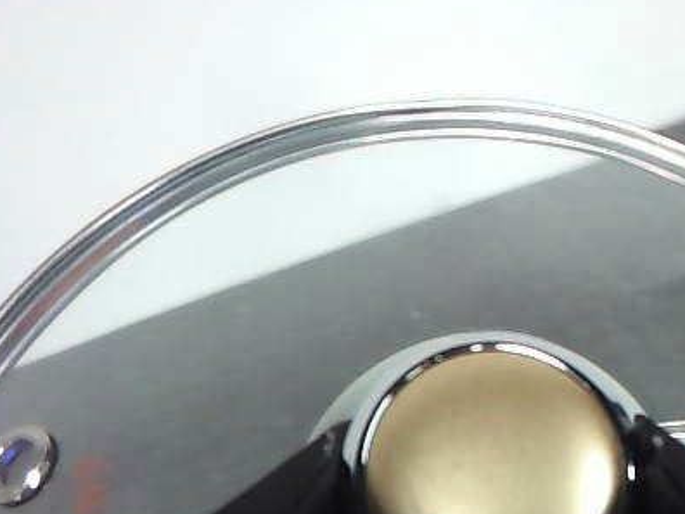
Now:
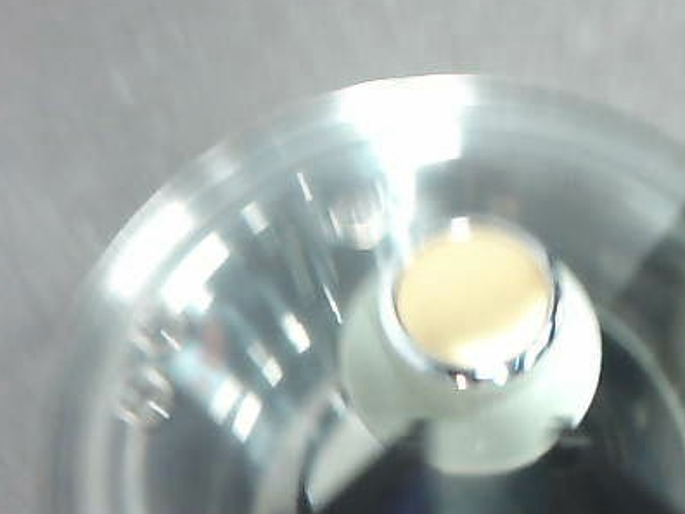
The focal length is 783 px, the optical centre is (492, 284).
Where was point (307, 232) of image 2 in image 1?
hidden
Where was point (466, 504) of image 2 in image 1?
out of view
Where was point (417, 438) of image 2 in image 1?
on the gripper
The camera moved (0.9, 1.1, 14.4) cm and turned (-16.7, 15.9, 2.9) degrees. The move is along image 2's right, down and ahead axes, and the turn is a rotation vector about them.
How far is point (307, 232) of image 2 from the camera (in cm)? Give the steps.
In image 1: hidden, so can't triangulate
Estimated depth ~ 29.4 cm
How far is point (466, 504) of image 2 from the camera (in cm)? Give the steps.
In image 1: out of view, so can't triangulate
Estimated depth ~ 20.5 cm
